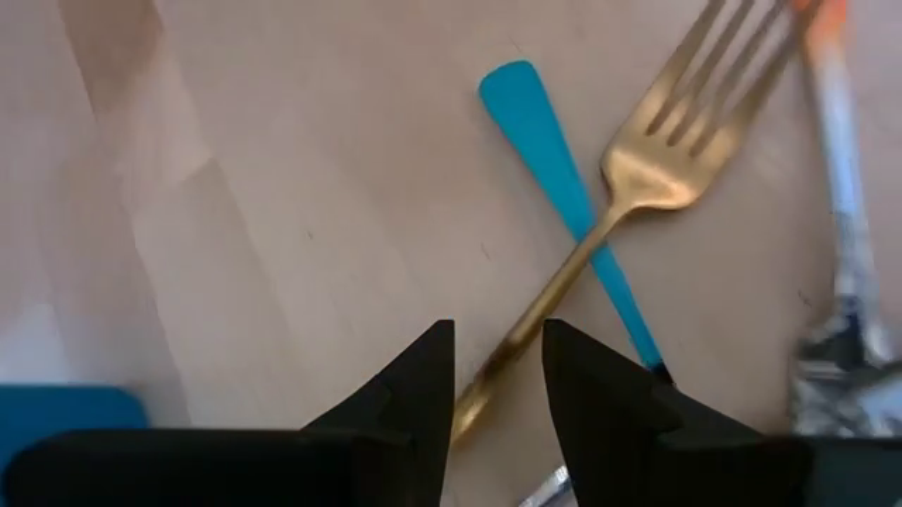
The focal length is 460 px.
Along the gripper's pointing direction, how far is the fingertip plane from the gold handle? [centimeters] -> ~1.0 cm
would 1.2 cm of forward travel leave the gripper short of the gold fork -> yes
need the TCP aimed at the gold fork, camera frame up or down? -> up
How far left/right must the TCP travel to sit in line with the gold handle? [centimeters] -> 0.5 cm right
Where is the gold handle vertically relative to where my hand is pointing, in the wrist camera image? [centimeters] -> 0.9 cm down
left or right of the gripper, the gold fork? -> right
